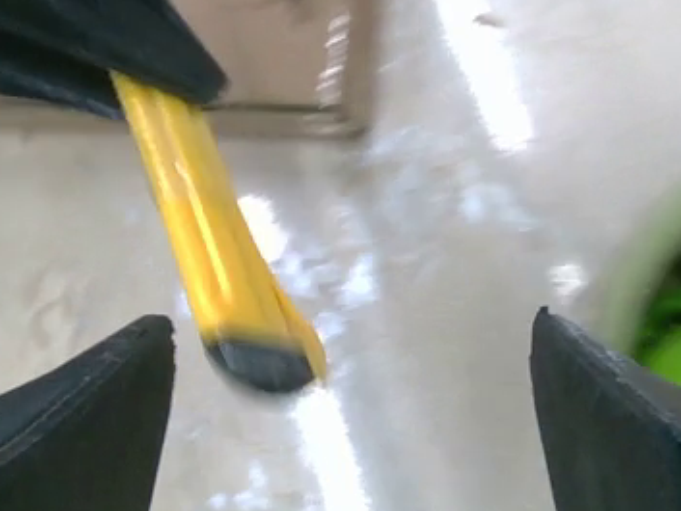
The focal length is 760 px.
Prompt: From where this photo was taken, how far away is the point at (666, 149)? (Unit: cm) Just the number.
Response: 38.3

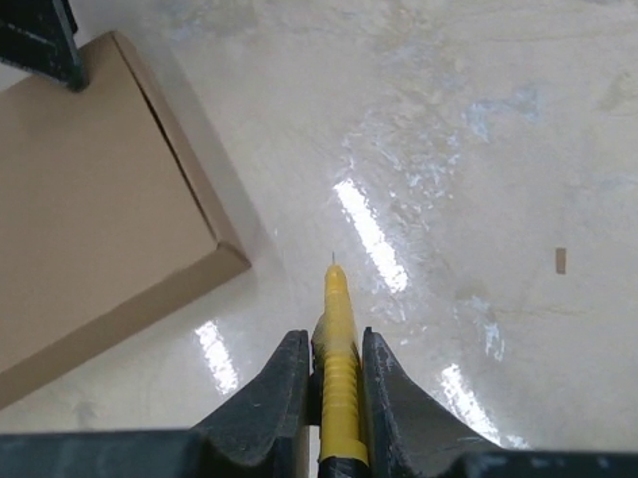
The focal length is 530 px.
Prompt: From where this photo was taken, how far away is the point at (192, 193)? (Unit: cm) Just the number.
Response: 33.8

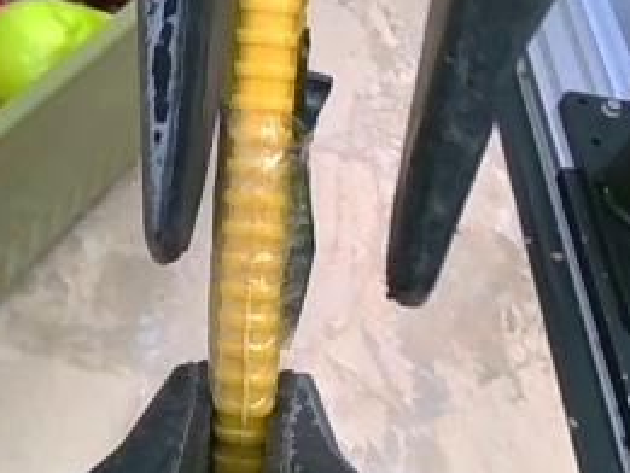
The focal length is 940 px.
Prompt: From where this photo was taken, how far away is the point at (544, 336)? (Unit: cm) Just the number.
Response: 54.5

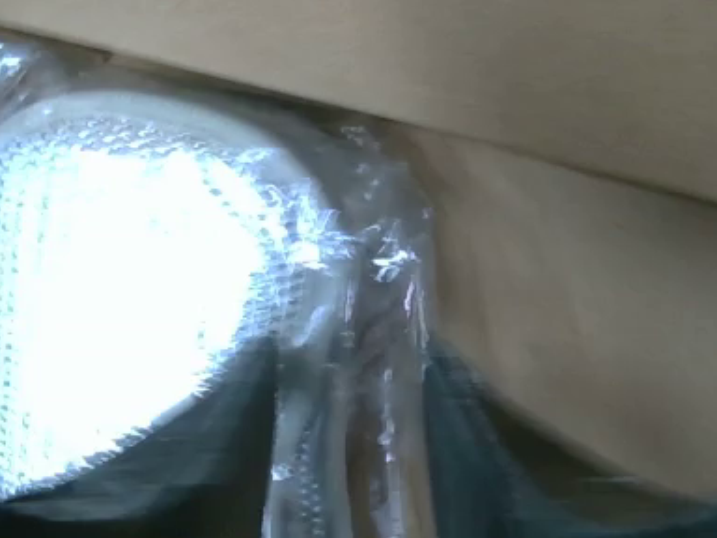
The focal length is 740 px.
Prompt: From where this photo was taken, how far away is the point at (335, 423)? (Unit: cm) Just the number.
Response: 14.5

